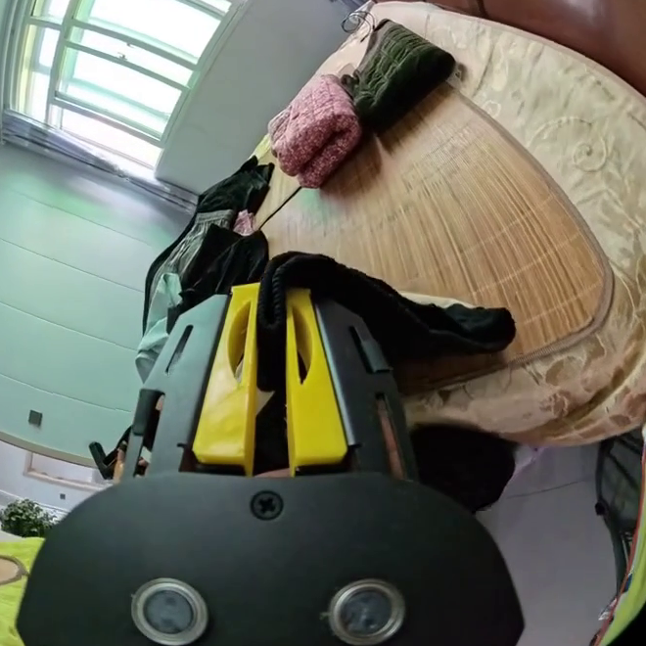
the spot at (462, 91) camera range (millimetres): 487
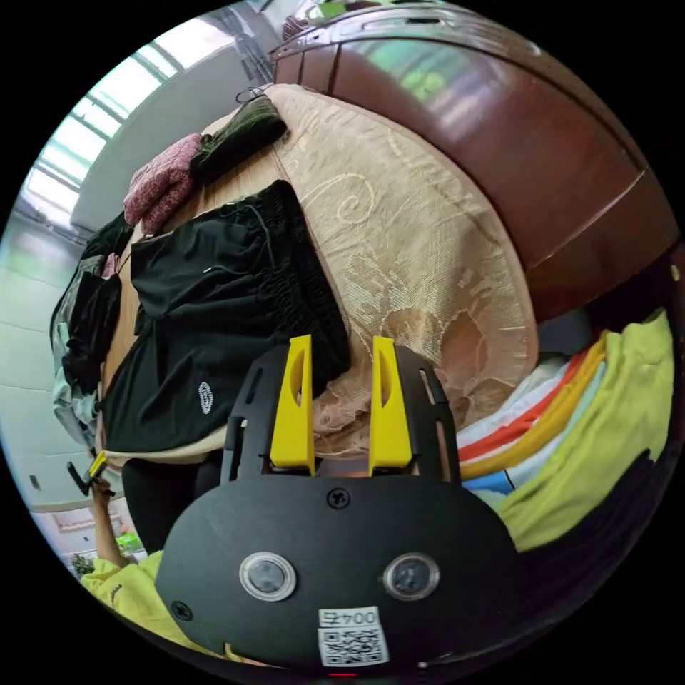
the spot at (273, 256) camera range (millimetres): 266
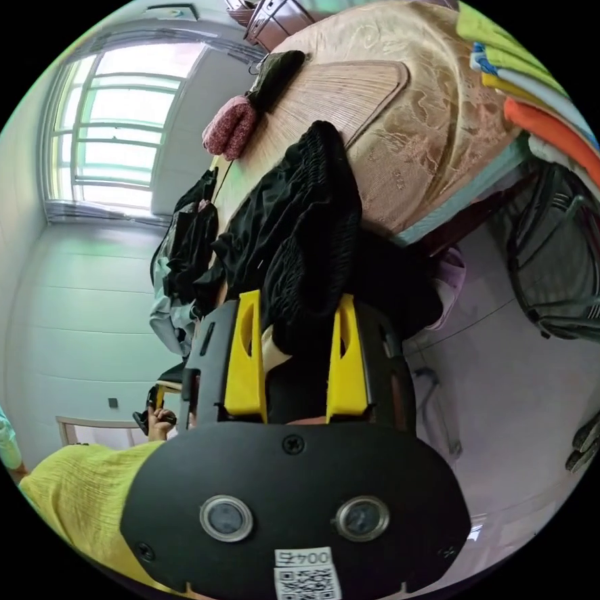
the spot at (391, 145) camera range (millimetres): 198
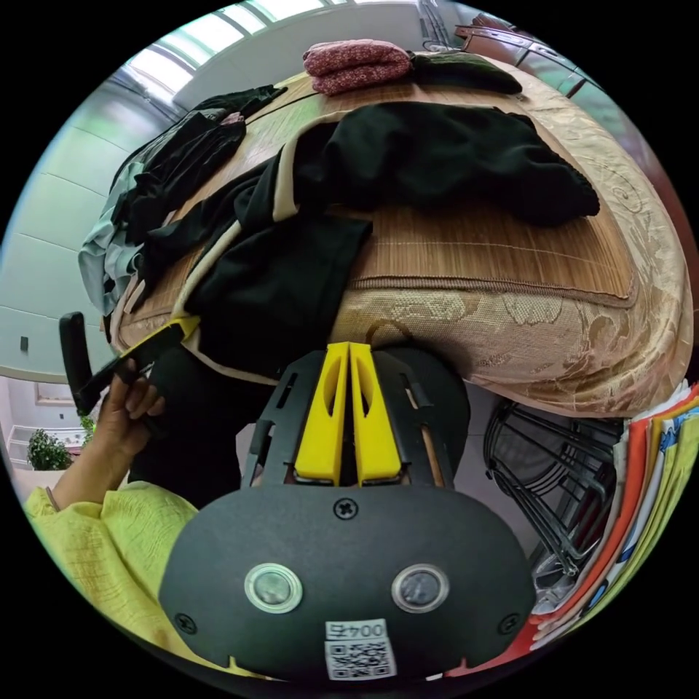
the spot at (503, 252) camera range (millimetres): 157
